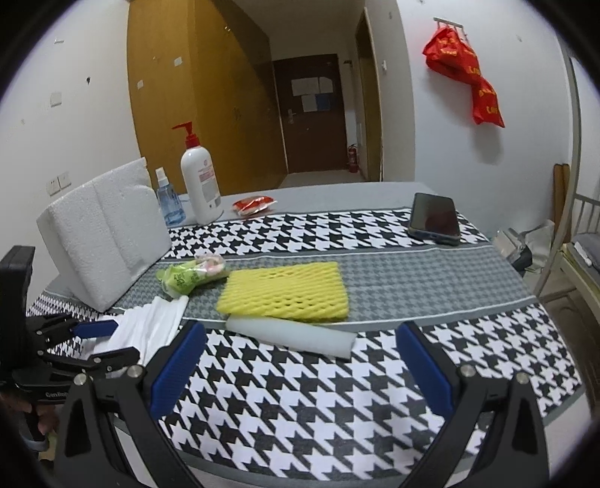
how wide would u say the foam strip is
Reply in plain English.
The width across the foam strip works out to 0.9in.

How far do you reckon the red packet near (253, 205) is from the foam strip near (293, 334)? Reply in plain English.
Measured point to point, the red packet and the foam strip are 11.0in apart.

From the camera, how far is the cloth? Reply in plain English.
The depth of the cloth is 7.9in.

